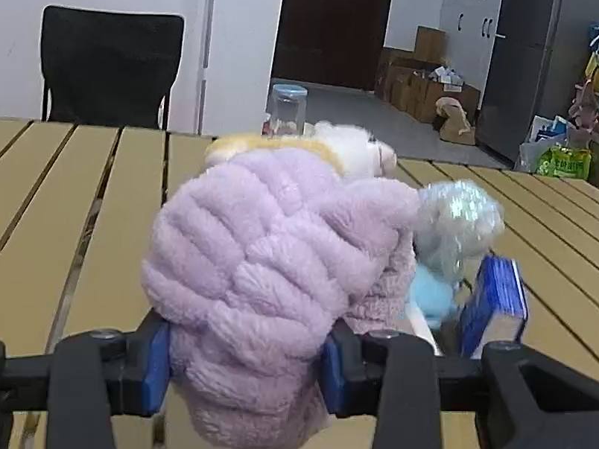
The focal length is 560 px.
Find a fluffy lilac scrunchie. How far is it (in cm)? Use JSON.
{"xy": [249, 295], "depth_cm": 12.2}
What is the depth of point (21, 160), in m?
0.543
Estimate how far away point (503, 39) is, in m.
2.887
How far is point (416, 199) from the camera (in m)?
0.154
